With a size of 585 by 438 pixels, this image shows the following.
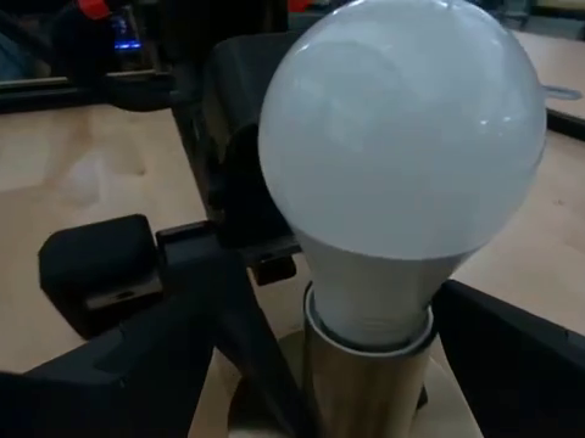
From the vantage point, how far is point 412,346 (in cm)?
11.1

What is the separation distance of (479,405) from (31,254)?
0.929 feet

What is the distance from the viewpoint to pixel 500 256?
0.910 ft

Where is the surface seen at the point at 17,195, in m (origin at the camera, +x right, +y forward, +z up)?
(-0.232, 0.331, 0.020)

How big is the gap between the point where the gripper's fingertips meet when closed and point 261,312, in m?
0.056

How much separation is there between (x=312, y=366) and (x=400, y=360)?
31mm

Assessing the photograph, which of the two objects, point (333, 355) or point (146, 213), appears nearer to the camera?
point (333, 355)

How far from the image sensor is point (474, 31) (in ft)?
0.249

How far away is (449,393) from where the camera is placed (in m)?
0.186

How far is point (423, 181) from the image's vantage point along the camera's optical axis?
0.073 meters

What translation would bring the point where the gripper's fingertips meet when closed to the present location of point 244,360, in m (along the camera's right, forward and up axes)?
(-0.028, 0.042, -0.035)

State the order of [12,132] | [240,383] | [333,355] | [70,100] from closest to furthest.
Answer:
[333,355] → [240,383] → [12,132] → [70,100]

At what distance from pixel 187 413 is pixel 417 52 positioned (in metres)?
0.086

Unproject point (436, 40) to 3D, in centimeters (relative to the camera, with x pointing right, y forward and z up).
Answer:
(2.7, 7.4, 3.3)

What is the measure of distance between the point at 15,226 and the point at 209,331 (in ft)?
0.887

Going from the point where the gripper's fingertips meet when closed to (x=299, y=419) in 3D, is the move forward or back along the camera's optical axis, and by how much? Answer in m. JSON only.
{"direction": "forward", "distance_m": 0.038}

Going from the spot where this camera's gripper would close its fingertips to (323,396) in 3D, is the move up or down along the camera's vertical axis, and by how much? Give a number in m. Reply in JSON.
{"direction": "down", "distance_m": 0.038}

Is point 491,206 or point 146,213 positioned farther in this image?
point 146,213

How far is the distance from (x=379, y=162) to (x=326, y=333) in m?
0.061

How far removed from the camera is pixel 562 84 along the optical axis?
70.8 centimetres

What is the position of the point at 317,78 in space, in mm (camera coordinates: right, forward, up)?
(5, 77, 27)

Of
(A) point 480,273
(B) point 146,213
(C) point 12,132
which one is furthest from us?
(C) point 12,132

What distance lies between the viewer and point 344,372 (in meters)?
0.115

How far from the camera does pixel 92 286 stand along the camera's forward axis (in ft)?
0.469

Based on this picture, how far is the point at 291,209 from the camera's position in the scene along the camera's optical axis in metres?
0.086

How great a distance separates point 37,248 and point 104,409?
10.33 inches

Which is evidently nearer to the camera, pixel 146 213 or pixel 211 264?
pixel 211 264
